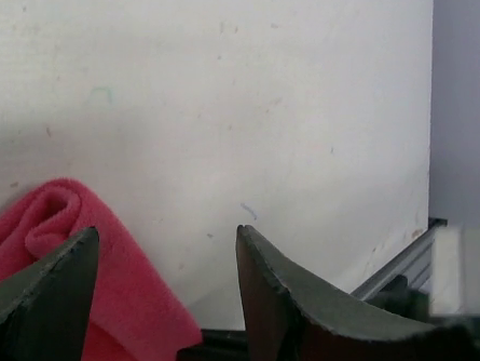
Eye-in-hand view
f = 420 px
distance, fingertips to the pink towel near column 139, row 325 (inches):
3.4
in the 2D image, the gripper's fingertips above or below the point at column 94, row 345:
above
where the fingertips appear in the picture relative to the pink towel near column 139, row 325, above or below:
above
